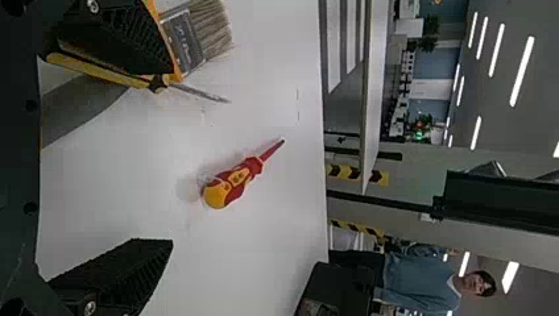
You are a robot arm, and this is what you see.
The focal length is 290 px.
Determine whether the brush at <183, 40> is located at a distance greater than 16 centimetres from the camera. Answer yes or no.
Yes
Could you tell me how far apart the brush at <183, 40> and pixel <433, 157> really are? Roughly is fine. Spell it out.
Two hundred ninety-six centimetres
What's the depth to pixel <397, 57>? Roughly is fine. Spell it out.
Six hundred eight centimetres
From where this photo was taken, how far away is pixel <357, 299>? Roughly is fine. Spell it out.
Sixty-three centimetres
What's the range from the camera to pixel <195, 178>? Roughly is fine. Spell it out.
Twenty-nine centimetres
